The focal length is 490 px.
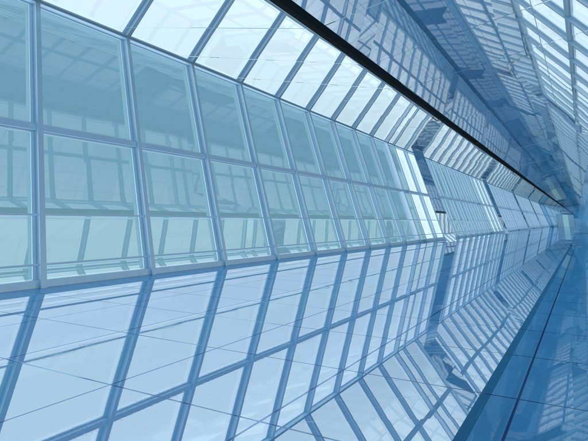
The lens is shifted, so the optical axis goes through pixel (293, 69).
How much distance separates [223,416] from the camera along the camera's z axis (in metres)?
2.33

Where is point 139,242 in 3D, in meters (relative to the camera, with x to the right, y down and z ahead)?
(-15.08, 16.98, 47.54)

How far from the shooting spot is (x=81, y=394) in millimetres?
2596

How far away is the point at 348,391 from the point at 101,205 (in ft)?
177

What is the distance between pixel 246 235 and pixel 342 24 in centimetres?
3634

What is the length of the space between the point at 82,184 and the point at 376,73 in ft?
167

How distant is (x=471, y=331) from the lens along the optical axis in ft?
13.7

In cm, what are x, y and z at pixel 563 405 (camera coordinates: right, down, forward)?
(139, 173, 251)

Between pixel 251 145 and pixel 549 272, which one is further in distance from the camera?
pixel 251 145

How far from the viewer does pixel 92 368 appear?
3042 mm

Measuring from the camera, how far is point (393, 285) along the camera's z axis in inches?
277

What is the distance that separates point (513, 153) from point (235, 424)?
68.4ft

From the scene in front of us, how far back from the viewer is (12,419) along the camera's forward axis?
7.43 feet

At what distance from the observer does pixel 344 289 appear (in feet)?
21.6

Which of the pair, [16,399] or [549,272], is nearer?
[16,399]

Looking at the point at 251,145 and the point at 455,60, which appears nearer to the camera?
the point at 455,60

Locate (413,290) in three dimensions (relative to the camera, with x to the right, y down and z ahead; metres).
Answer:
(1.61, 3.00, 6.58)

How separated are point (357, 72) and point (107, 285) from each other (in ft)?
18.0

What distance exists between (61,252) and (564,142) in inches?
1946

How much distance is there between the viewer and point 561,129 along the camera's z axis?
17.4m

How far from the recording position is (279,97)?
1471 cm

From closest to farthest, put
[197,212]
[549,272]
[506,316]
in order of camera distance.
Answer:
[506,316] → [549,272] → [197,212]

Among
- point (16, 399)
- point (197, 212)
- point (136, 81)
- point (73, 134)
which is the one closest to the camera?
point (16, 399)
